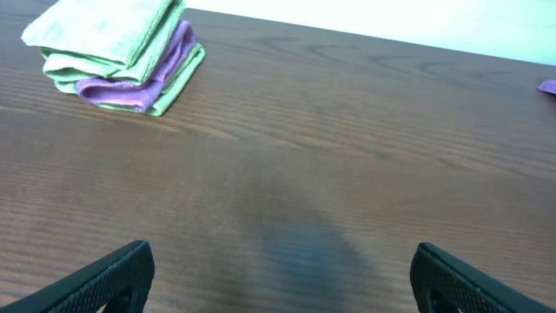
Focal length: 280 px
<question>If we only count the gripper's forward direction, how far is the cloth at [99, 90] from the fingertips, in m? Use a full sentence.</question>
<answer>The axial distance from the jaws to the cloth at [99, 90] is 0.223 meters.</answer>
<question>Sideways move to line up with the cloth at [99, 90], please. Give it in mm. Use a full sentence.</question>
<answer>To line the gripper up with the cloth at [99, 90], it needs to move 189 millimeters to the left.</answer>
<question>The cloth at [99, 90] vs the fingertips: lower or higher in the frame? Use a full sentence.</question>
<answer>In the frame, the cloth at [99, 90] appears higher than the fingertips.</answer>
